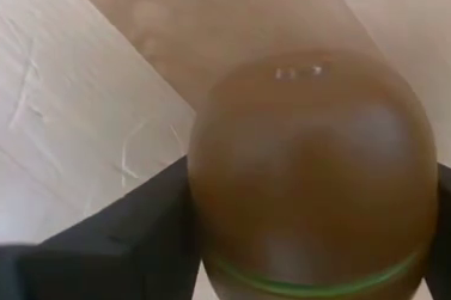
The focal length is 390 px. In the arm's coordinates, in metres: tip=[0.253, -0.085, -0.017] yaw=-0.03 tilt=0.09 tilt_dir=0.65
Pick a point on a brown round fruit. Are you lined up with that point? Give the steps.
Brown round fruit: pixel (312, 152)
Spot straight below the gripper: (310, 171)
Offset right in the image ≈ -0.006 m
Offset up in the image ≈ 0.022 m
Image right, in the arm's axes = (cos(yaw), sin(yaw)) = (cos(-0.03), sin(-0.03)) = (1.000, -0.030)
Image up, in the arm's axes = (-sin(yaw), cos(yaw)) = (0.030, 1.000)
Move = offset right × image right + offset up × image up = -0.006 × (1.000, -0.030) + 0.022 × (0.030, 1.000) = (-0.005, 0.022) m
Target = tip + move = (0.253, -0.085) + (-0.005, 0.022) = (0.248, -0.063) m
Length of the move = √((-0.005)² + 0.022²) = 0.023 m
Lined up (within 0.02 m)? 0.023 ≥ 0.02, so no
